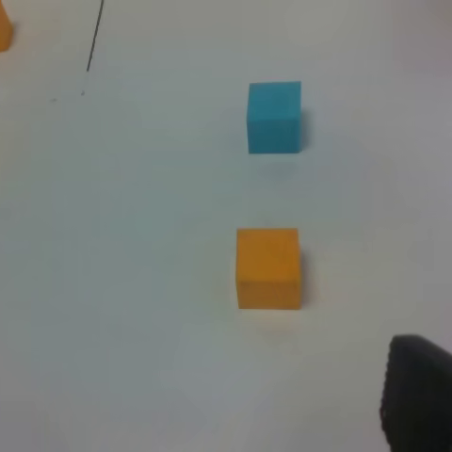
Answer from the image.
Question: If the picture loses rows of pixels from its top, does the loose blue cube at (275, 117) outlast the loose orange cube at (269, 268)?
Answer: No.

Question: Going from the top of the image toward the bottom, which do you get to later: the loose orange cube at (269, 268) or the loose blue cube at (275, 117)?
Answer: The loose orange cube.

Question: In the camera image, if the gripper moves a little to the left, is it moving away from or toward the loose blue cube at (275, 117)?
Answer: Away from.

